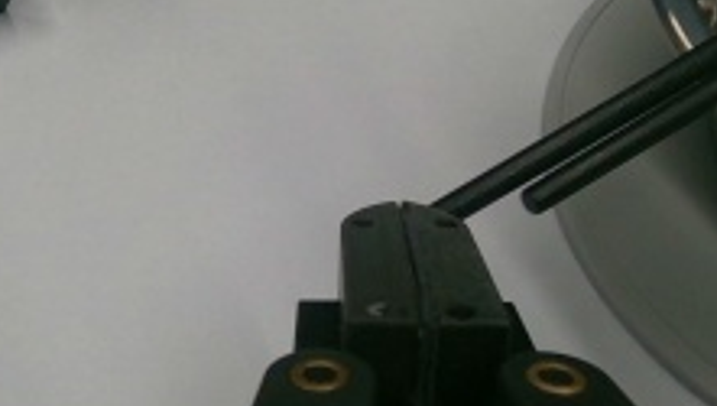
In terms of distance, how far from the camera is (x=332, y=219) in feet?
0.557

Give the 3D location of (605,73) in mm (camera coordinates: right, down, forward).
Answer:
(62, -33, 182)

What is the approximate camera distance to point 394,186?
17.4cm

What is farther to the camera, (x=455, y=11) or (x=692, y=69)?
(x=455, y=11)

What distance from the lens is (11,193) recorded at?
0.590 ft

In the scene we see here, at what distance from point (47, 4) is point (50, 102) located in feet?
0.138

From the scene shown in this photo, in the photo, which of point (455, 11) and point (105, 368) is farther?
point (455, 11)

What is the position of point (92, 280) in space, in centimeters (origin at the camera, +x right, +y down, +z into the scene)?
(-6.4, 1.9, 16.5)

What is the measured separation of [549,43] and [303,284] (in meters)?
0.096

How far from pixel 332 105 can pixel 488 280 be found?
0.112 metres

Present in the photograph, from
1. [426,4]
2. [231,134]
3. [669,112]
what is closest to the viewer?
[669,112]

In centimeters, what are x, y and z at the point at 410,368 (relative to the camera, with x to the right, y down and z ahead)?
(0.6, 1.8, 7.8)

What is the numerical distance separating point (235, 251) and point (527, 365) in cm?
10.4

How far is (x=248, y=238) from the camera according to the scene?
16.8 centimetres

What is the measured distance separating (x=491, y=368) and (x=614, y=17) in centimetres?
14.6

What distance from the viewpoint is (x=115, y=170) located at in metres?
0.182

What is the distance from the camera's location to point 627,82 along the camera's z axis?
18.0 cm

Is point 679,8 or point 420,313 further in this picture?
point 679,8

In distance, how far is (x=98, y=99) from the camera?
19.6 cm

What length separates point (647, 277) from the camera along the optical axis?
0.153m

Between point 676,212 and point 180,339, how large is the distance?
114 millimetres

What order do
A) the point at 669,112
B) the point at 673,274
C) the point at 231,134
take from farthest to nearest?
the point at 231,134, the point at 673,274, the point at 669,112

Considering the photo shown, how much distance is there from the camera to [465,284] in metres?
0.084
